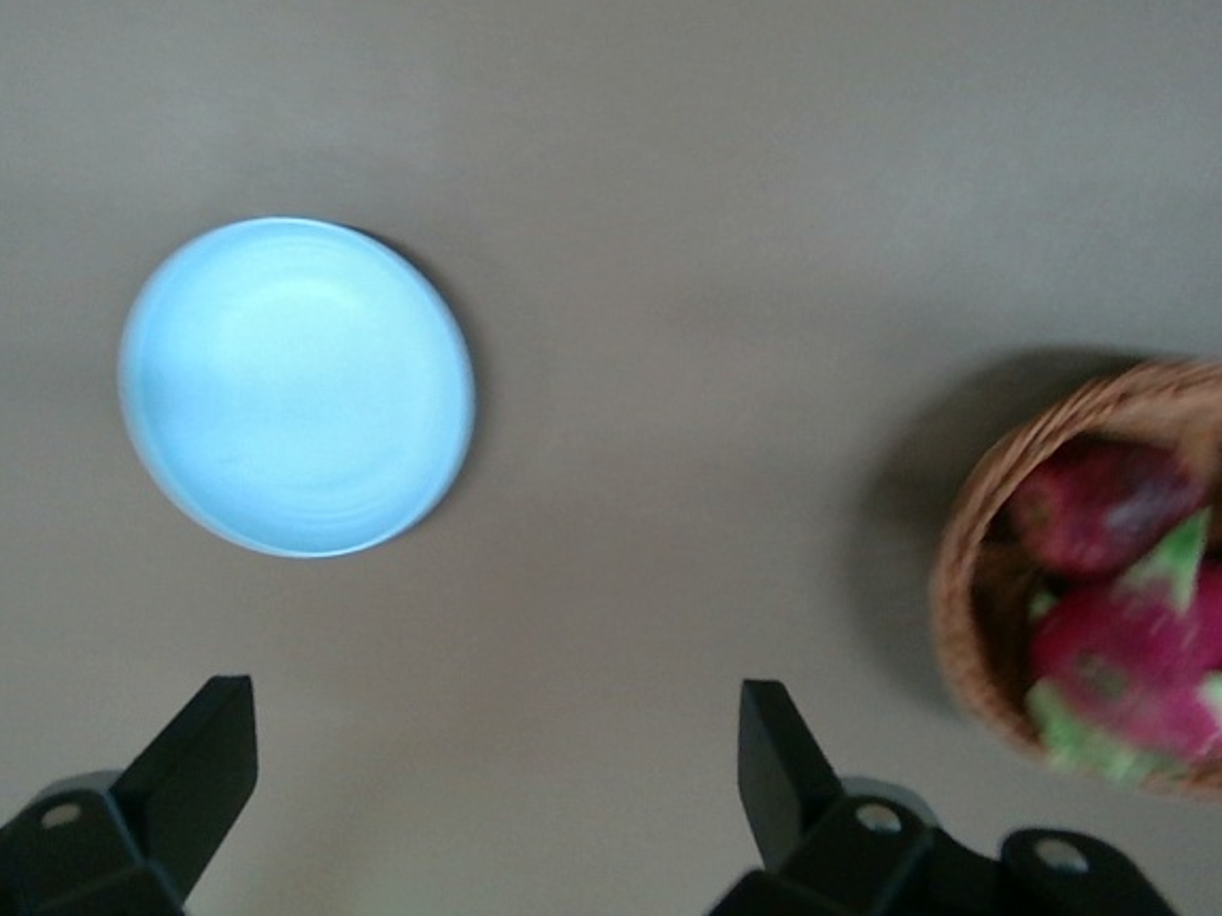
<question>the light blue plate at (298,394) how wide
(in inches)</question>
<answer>8.0 in.</answer>
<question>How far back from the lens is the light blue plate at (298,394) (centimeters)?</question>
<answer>48.7 cm.</answer>
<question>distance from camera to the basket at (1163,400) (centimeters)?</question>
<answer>41.3 cm.</answer>
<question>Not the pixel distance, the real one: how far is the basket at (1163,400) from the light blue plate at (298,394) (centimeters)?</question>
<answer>46.5 cm.</answer>
